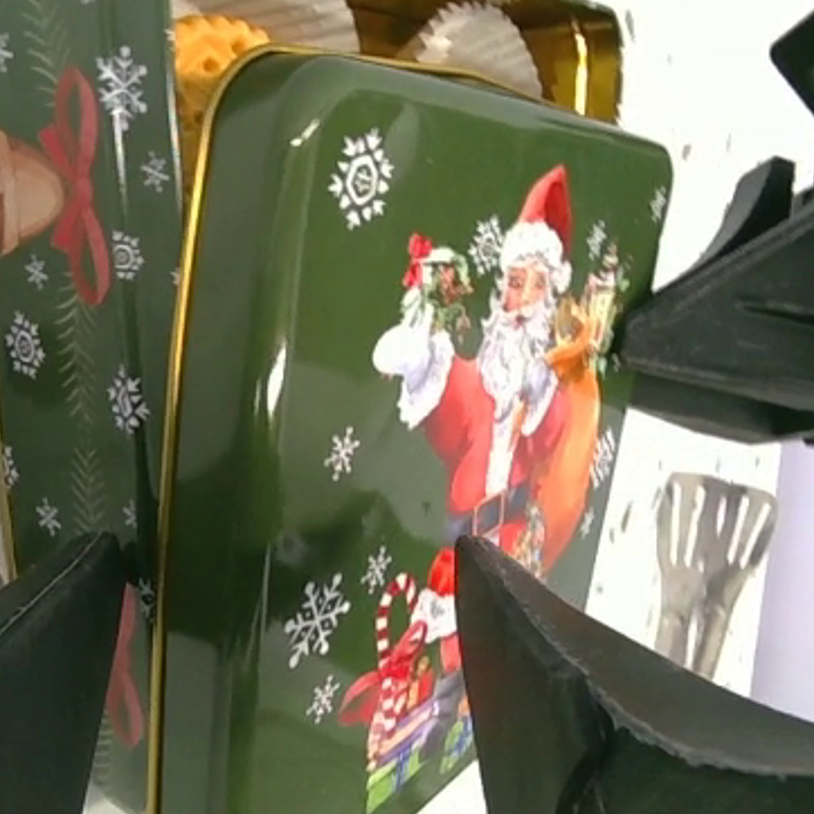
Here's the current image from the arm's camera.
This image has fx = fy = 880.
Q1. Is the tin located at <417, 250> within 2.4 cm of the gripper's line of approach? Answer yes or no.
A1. no

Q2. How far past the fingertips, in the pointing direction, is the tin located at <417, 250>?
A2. 4.1 cm

